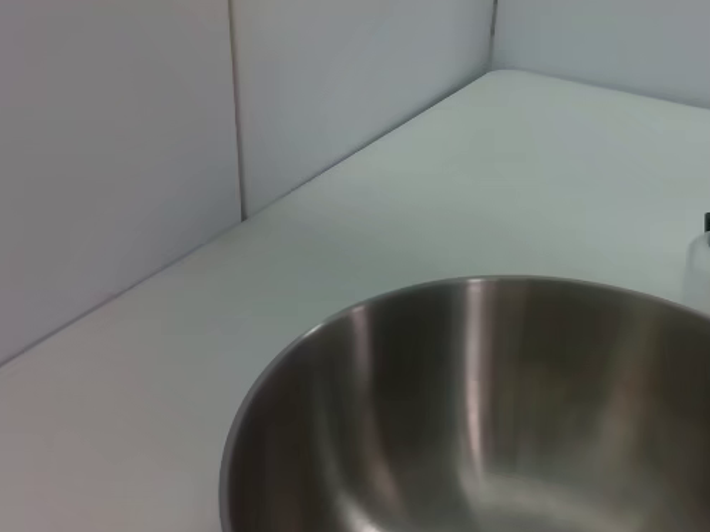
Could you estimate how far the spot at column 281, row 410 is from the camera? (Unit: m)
0.326
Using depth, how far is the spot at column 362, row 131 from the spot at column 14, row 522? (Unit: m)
0.422
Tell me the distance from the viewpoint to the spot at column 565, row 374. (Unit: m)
0.396
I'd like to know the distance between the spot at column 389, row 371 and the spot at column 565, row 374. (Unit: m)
0.084
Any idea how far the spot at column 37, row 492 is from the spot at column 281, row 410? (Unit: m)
0.135
